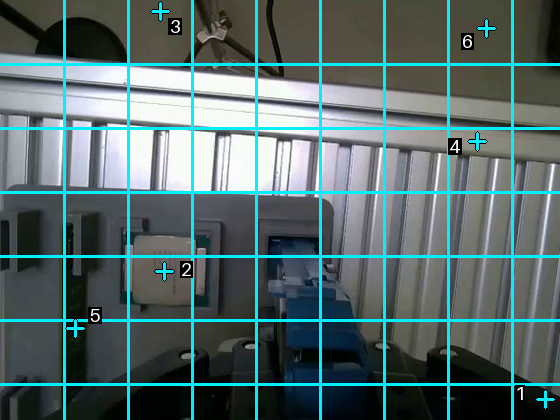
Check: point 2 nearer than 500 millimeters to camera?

yep

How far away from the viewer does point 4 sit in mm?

256 millimeters

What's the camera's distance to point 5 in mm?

229 millimeters

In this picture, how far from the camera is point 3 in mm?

1030 millimeters

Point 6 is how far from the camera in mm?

1090 millimeters

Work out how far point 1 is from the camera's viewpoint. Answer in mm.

88 millimeters

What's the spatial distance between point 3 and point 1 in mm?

1180 millimeters

